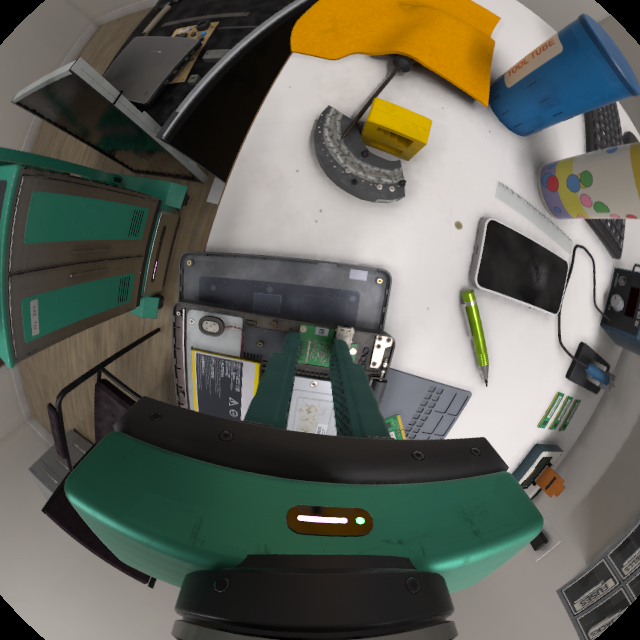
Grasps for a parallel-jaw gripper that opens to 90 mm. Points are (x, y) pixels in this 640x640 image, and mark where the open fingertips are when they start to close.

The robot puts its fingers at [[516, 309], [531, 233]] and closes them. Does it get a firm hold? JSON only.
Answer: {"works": true}

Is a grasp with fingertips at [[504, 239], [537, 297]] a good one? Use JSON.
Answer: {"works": false, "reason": "too_narrow"}

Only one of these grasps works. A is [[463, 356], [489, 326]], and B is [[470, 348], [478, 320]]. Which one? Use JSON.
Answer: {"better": "A", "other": "too_narrow"}

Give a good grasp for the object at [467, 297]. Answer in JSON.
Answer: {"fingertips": [[462, 350], [489, 334]]}

